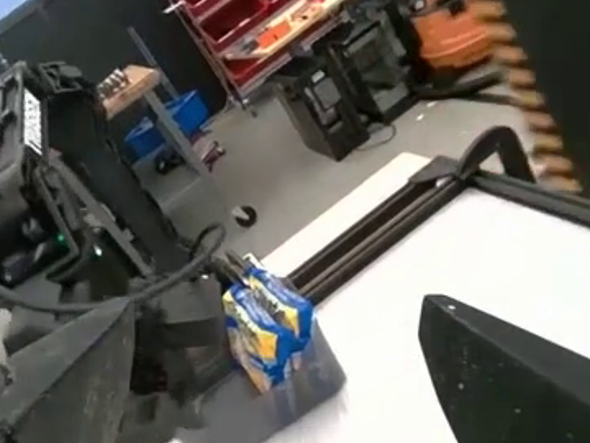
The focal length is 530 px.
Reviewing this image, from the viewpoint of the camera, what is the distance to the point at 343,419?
528 millimetres

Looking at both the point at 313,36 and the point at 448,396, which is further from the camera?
the point at 313,36

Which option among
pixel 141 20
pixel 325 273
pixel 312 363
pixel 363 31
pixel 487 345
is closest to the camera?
pixel 487 345

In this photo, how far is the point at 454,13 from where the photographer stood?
2.747 meters

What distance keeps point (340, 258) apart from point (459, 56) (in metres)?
2.382

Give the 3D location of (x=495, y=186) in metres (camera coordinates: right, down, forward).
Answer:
(0.239, -0.042, 0.677)

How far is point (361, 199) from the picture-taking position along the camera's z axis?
0.824 meters

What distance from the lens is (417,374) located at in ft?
1.728

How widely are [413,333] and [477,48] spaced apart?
8.296 feet

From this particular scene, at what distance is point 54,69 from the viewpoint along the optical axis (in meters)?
0.518

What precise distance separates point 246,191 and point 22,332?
2.976 metres

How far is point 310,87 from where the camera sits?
2.808 metres

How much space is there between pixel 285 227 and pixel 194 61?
2074mm

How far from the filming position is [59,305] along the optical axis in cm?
29.5

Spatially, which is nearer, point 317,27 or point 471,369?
point 471,369

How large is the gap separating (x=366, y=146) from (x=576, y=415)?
2.869 m

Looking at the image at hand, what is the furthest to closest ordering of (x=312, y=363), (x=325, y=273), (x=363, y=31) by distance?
(x=363, y=31) → (x=325, y=273) → (x=312, y=363)

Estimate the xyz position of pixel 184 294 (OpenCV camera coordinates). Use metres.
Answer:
(-0.088, 0.057, 0.407)

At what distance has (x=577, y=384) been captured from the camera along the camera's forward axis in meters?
0.072

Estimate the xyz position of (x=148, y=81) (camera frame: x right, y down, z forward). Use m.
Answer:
(-0.703, -0.669, 2.458)

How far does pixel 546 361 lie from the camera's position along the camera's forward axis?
3.10 inches

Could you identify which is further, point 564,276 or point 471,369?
point 564,276
